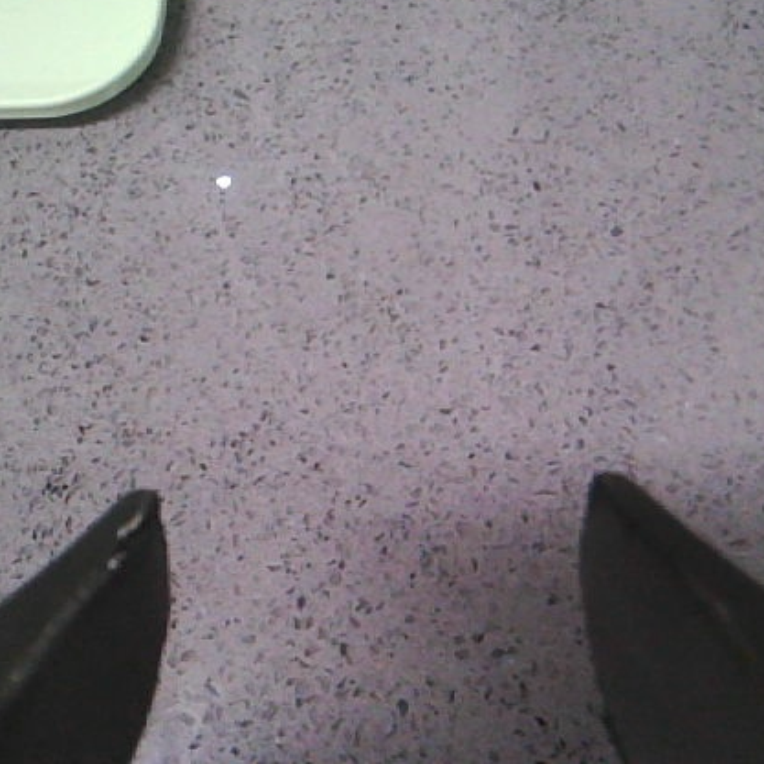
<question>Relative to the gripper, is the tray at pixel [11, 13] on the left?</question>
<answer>yes</answer>
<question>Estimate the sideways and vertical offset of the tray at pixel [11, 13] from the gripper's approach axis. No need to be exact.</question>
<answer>You'd move 13 cm to the left and 5 cm up.</answer>
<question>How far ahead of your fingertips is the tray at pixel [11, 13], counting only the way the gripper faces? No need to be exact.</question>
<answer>The tray at pixel [11, 13] is 23 cm ahead.</answer>
